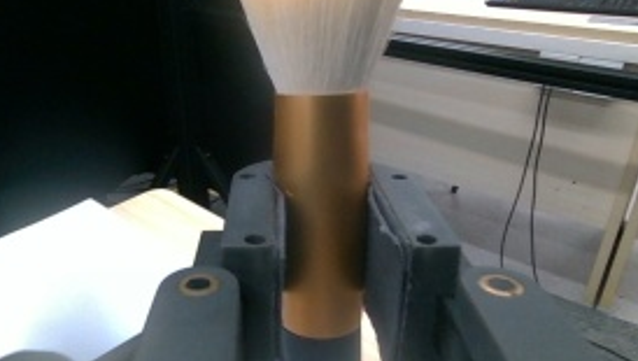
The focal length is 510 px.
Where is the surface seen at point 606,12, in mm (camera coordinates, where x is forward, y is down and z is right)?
(1266, -403, 685)

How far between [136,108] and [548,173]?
3.883 ft

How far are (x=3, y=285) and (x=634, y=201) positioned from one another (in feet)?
4.314

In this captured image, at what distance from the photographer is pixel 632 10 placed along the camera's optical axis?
125.0 centimetres

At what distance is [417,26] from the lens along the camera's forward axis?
1309 millimetres

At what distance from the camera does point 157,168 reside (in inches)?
65.22

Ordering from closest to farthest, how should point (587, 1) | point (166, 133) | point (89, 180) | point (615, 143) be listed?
point (615, 143)
point (587, 1)
point (89, 180)
point (166, 133)

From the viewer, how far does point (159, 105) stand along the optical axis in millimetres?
1592

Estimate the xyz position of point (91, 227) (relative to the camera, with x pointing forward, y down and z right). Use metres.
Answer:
(0.554, 0.053, -0.258)

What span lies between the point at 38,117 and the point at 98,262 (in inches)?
38.45

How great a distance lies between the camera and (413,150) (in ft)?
5.160

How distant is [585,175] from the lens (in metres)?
1.298

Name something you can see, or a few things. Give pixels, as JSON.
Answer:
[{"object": "makeup brush", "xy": [322, 115]}]

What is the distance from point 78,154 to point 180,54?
0.418 m

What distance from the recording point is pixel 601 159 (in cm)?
126.4

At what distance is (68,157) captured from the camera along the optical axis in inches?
54.69

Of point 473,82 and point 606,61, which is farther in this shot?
point 473,82
